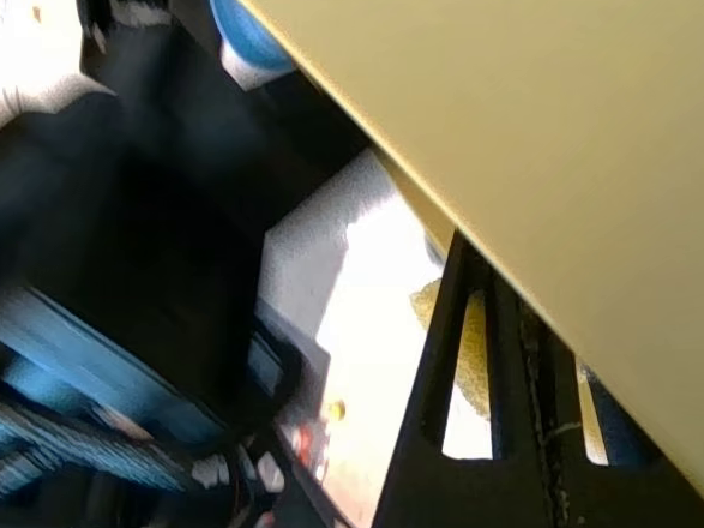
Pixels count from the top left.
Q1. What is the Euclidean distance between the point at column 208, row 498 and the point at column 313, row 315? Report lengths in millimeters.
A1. 169 millimeters.

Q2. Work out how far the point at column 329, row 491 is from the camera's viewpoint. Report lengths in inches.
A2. 23.3 inches.

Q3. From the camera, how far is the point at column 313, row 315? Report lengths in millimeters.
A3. 570 millimeters.

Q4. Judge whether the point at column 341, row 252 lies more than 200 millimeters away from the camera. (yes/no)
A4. Yes.

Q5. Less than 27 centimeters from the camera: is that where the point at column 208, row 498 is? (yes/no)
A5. No.

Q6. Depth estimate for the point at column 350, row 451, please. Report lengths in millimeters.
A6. 555 millimeters.

